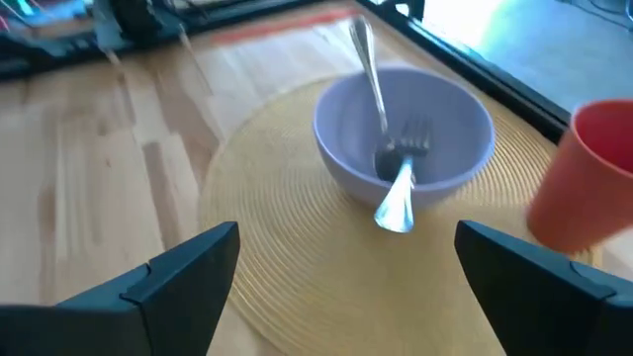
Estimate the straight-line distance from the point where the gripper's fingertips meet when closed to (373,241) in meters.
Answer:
0.17

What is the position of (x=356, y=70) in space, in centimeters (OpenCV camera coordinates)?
(4.9, -15.0, 44.2)

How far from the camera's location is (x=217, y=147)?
1.161ft

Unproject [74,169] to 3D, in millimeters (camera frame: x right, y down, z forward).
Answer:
(-264, -10, 339)

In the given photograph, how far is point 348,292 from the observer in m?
0.25

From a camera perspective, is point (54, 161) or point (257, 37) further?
point (257, 37)

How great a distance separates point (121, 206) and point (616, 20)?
3.10 metres

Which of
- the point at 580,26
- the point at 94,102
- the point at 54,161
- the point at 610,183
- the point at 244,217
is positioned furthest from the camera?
the point at 580,26

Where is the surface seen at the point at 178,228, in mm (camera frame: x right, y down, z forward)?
(-130, 45, 290)

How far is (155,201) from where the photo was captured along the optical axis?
0.31 m

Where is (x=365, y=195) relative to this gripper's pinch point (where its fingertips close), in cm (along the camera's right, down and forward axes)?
(2.3, -0.6, 13.5)

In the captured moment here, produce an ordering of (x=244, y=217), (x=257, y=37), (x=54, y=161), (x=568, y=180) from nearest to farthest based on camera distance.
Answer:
(x=568, y=180) < (x=244, y=217) < (x=54, y=161) < (x=257, y=37)

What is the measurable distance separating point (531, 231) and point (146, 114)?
0.43 meters

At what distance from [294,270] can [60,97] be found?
40.3 cm

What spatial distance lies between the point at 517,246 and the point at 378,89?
237 mm

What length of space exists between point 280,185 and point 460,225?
0.744 ft

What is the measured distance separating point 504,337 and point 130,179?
349 mm

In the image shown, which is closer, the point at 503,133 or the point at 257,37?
the point at 503,133

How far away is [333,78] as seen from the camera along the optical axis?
0.43 metres

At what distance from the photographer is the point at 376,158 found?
296mm

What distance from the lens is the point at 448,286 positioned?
24.8cm

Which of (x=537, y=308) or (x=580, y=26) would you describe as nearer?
(x=537, y=308)

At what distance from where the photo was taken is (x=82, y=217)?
0.30m

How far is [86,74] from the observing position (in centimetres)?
45.1

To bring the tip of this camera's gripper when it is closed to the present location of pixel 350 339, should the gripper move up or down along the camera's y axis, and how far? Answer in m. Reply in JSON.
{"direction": "down", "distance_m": 0.095}

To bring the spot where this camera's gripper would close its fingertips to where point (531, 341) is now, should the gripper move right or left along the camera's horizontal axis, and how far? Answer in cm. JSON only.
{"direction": "right", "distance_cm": 3.9}

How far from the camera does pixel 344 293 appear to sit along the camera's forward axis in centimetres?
24.8
